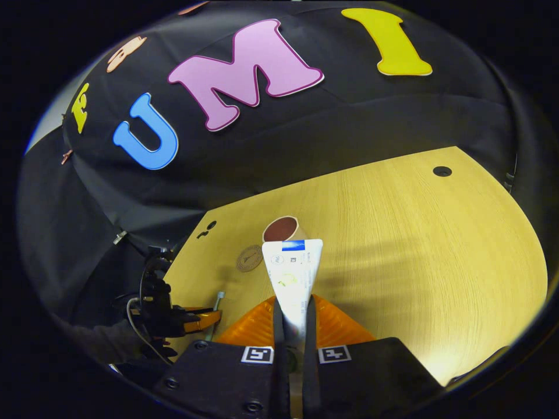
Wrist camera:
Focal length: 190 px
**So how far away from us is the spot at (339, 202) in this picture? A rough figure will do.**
0.45 m

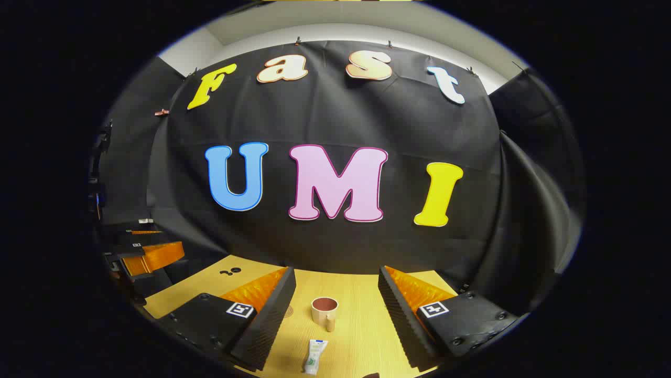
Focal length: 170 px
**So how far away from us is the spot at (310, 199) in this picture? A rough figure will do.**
0.61 m

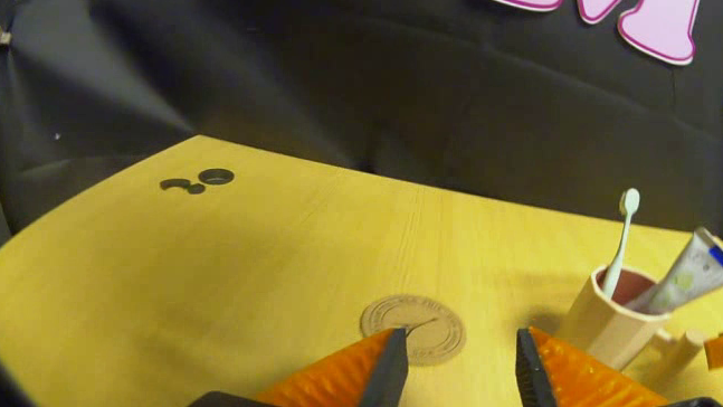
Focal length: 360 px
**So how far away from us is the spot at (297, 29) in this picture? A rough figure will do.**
0.45 m

